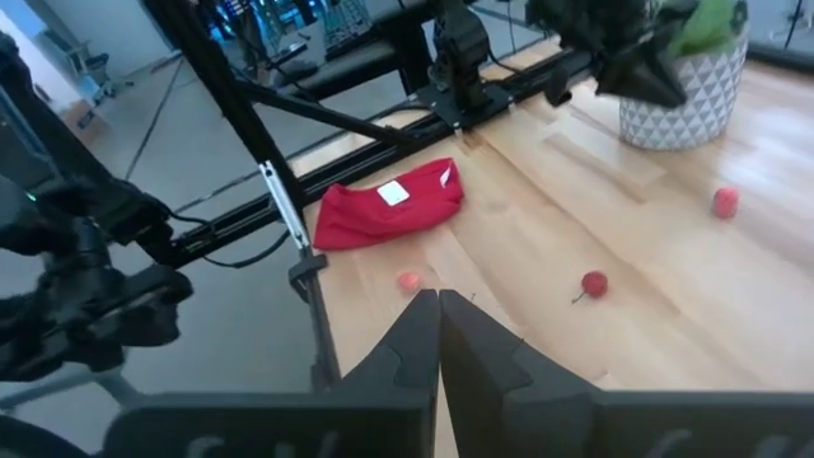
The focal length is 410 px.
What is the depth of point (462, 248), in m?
0.543
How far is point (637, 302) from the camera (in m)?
0.411
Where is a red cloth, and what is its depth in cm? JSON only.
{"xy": [360, 222], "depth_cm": 58.4}
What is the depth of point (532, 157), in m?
0.629
